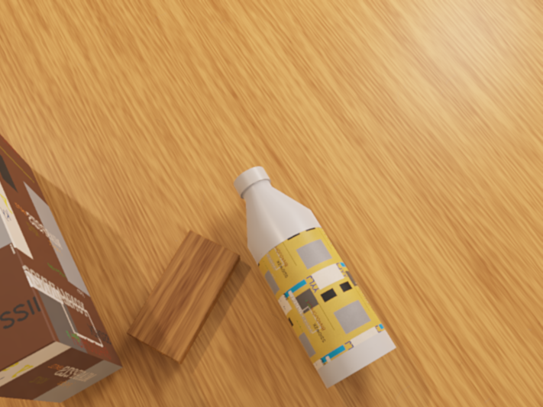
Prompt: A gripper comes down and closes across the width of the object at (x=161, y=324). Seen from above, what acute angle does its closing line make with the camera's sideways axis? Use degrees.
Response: Approximately 26°.

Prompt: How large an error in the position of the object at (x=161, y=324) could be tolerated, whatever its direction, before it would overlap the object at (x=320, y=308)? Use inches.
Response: Approximately 0.4 in.

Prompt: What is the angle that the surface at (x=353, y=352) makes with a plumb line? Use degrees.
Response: Approximately 80°.

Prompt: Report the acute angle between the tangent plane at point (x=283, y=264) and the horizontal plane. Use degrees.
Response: Approximately 33°.

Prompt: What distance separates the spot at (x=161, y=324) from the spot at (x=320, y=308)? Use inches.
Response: Approximately 5.2 in.

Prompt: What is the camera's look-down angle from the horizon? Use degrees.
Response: Approximately 68°.

